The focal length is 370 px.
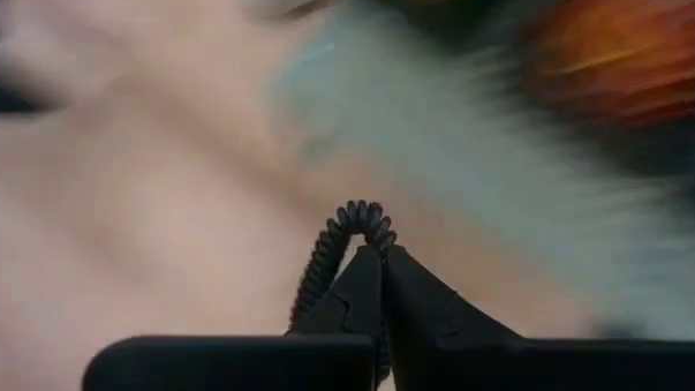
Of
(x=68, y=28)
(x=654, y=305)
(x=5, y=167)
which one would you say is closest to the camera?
(x=654, y=305)

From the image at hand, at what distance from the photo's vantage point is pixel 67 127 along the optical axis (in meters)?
0.370

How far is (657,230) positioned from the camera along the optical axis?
34.8cm

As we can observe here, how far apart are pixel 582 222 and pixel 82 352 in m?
0.466

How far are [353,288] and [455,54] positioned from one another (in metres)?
0.314

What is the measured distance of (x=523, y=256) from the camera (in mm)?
342

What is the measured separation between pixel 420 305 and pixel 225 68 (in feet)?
1.247

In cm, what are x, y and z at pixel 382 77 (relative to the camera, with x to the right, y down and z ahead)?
(3.6, -12.2, 38.6)

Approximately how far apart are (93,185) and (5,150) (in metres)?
0.098

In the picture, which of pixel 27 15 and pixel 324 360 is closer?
pixel 324 360

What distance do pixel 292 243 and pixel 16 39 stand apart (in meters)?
0.369

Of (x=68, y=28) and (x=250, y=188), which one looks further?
(x=68, y=28)

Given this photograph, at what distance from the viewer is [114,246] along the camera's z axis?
0.341 metres

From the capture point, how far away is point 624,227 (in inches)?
13.73

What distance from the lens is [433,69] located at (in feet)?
1.279

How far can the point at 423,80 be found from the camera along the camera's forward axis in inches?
15.22

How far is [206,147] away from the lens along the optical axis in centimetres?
36.6

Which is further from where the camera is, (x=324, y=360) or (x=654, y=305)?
(x=654, y=305)

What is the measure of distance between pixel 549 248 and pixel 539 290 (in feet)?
0.130

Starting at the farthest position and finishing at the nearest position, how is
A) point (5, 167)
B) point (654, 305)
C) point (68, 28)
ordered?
point (68, 28)
point (5, 167)
point (654, 305)

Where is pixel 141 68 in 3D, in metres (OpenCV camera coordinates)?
(-0.215, -0.132, 0.387)

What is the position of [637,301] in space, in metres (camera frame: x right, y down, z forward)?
(0.263, 0.096, 0.332)

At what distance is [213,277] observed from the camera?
336 mm
